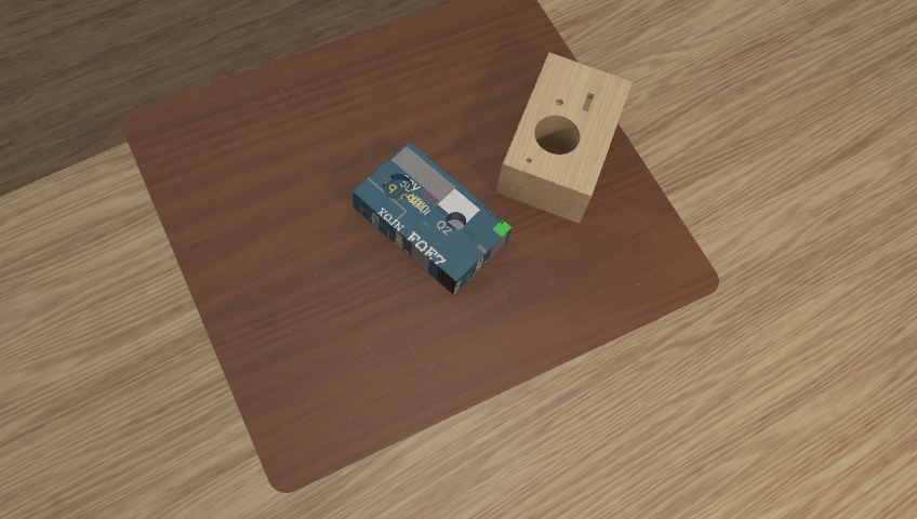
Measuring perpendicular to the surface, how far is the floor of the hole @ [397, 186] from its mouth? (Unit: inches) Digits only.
0.3
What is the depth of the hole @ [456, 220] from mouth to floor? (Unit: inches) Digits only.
0.5
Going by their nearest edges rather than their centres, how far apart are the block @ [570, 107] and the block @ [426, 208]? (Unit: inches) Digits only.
1.0
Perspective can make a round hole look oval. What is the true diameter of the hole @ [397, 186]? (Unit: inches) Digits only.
0.8
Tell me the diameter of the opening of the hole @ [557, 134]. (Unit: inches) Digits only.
1.3
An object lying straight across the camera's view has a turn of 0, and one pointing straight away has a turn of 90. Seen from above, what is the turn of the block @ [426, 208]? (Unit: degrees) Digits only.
42
